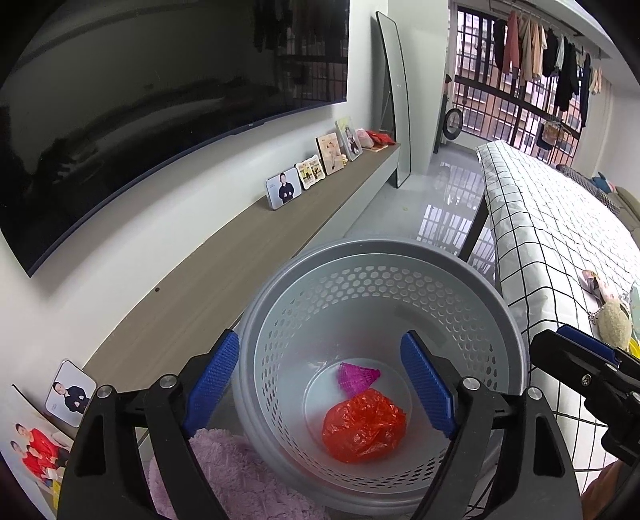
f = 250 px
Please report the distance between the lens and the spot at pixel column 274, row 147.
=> It's 89.7 cm away.
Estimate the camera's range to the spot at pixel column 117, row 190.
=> 36.7 cm from the camera.
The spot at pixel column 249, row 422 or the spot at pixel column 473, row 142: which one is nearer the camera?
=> The spot at pixel column 249, row 422 is in front.
